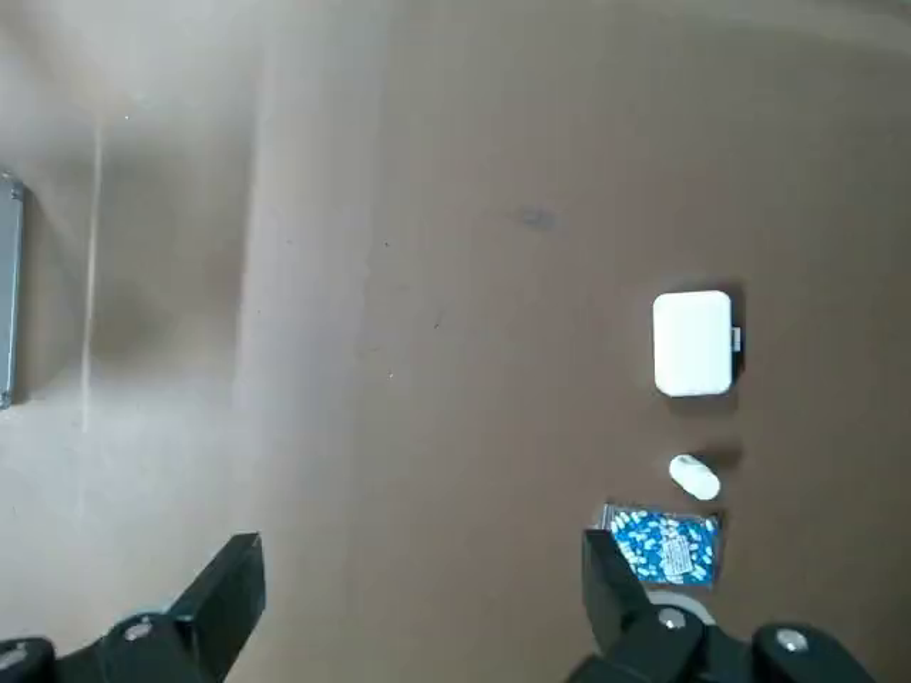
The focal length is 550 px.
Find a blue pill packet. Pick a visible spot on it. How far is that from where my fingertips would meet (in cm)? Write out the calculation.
Where the fingertips would meet: at (427, 537), depth ~ 15.6 cm
Blue pill packet: at (672, 548), depth ~ 61.9 cm
Forward = object depth - fingertip depth = 61.9 - 15.6 = 46.3 cm
Right of the fingertips ~ 25.1 cm
Down from the fingertips ~ 17.7 cm
Distance = sqrt(forward**2 + right**2 + down**2) = sqrt(46.3**2 + 25.1**2 + 17.7**2) = 55.6 cm
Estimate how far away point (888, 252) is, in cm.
59.6
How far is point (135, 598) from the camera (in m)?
0.631
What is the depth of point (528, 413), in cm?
61.1
